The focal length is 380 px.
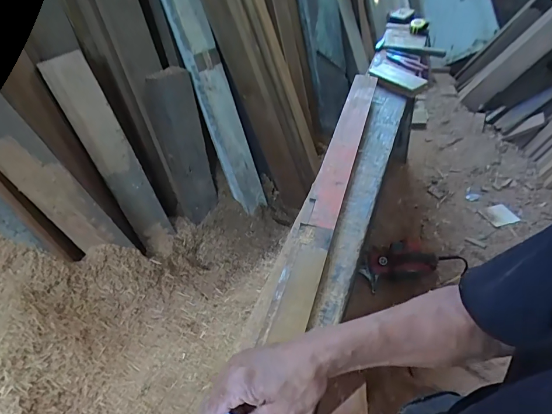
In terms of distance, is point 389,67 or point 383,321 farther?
point 389,67

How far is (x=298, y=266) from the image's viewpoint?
2.723 ft

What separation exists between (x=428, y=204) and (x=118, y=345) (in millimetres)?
1538

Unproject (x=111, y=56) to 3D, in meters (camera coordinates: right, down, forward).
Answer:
(-0.467, -0.428, 1.087)

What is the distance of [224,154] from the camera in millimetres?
1366

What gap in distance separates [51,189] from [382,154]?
930mm

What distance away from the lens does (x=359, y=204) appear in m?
1.021

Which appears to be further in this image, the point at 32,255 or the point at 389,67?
the point at 389,67

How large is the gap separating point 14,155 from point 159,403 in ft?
2.272

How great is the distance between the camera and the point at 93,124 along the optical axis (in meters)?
1.070

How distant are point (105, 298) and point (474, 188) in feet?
6.286

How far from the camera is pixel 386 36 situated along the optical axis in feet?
5.443

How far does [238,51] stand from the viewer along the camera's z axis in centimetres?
118.2

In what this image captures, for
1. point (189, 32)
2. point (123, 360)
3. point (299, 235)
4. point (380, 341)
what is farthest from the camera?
point (189, 32)

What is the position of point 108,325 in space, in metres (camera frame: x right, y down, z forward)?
(-0.450, 0.320, 1.032)

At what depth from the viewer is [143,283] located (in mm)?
1151

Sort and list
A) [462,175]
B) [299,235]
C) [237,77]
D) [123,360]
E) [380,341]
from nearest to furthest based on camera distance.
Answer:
[380,341]
[299,235]
[123,360]
[237,77]
[462,175]

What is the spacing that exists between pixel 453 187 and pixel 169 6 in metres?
1.703

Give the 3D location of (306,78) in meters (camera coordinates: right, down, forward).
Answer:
(0.129, -0.544, 1.620)

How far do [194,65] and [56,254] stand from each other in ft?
2.193

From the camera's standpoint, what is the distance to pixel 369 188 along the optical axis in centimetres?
106.4

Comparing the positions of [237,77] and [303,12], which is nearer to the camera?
[237,77]

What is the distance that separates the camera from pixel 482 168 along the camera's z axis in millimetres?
2288
